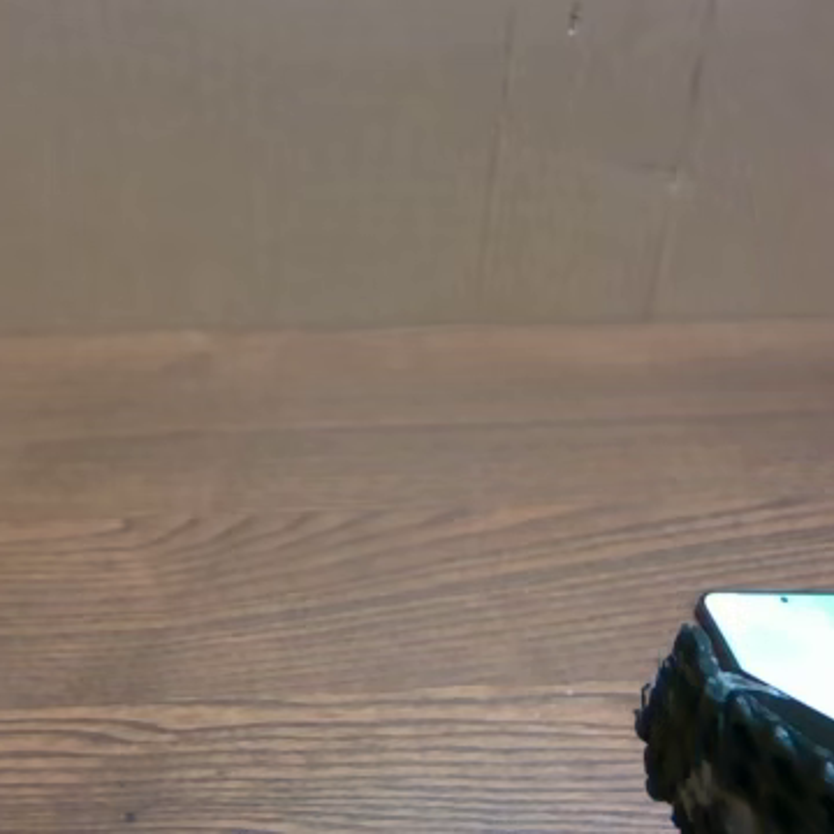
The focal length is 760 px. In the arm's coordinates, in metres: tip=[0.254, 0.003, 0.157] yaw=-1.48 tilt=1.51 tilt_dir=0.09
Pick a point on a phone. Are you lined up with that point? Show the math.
Phone: pixel (818, 645)
Going straight down, the gripper lands: below the image
Gap right in the image: about 0.213 m
Gap up in the image: about 0.156 m
Image right, in the arm's axes = (cos(yaw), sin(yaw)) = (cos(-1.48), sin(-1.48)) = (0.091, -0.996)
Image up, in the arm's axes = (-sin(yaw), cos(yaw)) = (0.996, 0.091)
Move = gap right * image right + gap up * image up = 0.213 * (0.091, -0.996) + 0.156 * (0.996, 0.091) = (0.175, -0.198) m
Goal = tip + move = (0.254, 0.003) + (0.175, -0.198) = (0.429, -0.195) m
Distance to move = sqrt(0.175^2 + (-0.198)^2) = 0.264 m
Lined up (within 0.02 m)? 0.264 >= 0.02, so no
